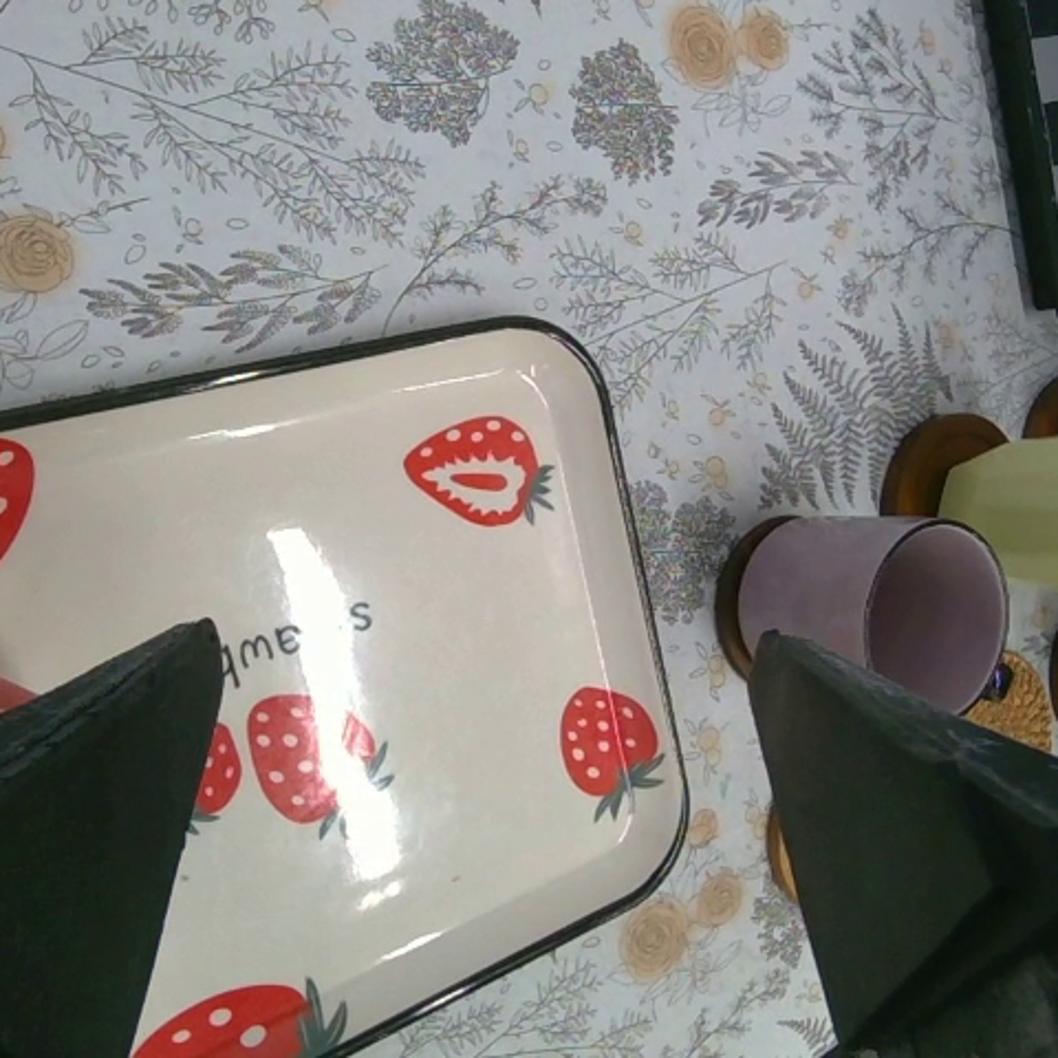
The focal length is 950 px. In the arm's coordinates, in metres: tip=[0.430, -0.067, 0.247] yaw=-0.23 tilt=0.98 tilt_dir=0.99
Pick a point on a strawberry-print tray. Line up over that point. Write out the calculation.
Strawberry-print tray: at (355, 501)
Where the gripper would land: (216, 599)
Offset right in the image ≈ 0.053 m
Offset up in the image ≈ 0.038 m
Image right, in the arm's axes = (cos(yaw), sin(yaw)) = (cos(-0.23), sin(-0.23)) = (0.974, -0.228)
Image up, in the arm's axes = (-sin(yaw), cos(yaw)) = (0.228, 0.974)
Move = offset right * image right + offset up * image up = 0.053 * (0.974, -0.228) + 0.038 * (0.228, 0.974) = (0.060, 0.025) m
Goal = tip + move = (0.430, -0.067) + (0.060, 0.025) = (0.490, -0.042) m
Distance to move = sqrt(0.060^2 + 0.025^2) = 0.065 m
Lined up before the move (within 0.02 m)? 0.065 >= 0.02, so no
